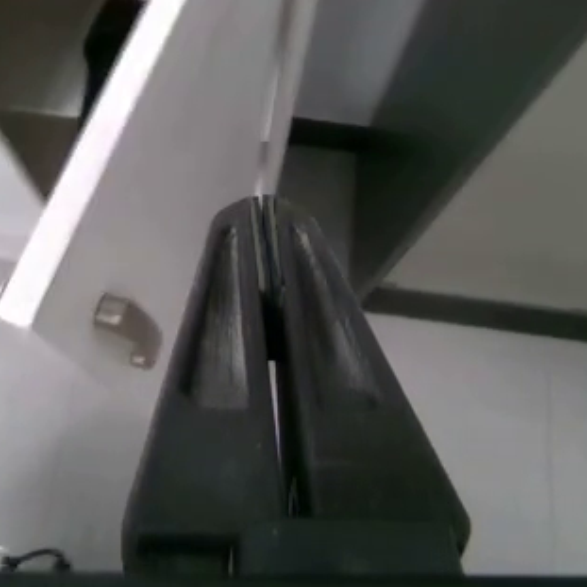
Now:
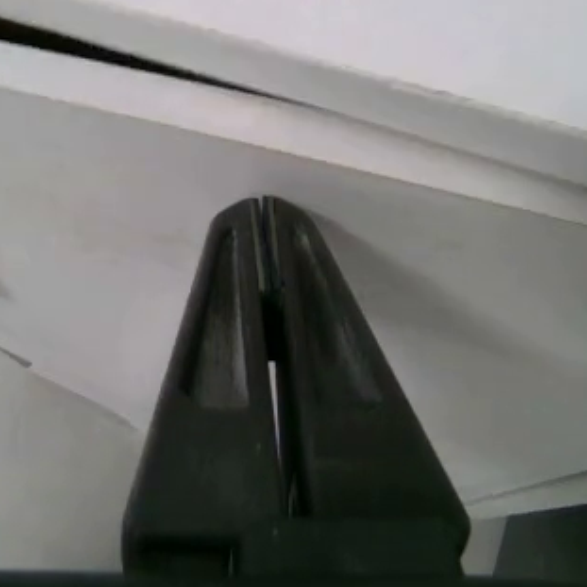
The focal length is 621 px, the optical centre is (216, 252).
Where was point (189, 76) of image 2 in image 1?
out of view
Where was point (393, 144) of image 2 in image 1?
out of view
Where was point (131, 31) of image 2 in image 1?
out of view
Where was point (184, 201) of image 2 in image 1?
out of view
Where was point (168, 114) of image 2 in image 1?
out of view
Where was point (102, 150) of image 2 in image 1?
out of view
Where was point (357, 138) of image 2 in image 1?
out of view
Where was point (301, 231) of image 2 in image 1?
on the gripper
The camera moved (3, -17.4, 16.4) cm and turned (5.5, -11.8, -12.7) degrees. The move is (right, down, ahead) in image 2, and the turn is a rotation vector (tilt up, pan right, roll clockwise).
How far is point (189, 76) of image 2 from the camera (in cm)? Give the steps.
Match in image 1: out of view, so can't triangulate
Depth by eye ≈ 12.1 cm
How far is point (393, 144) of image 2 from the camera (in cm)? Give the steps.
Match in image 1: out of view, so can't triangulate
Depth by eye ≈ 11.1 cm
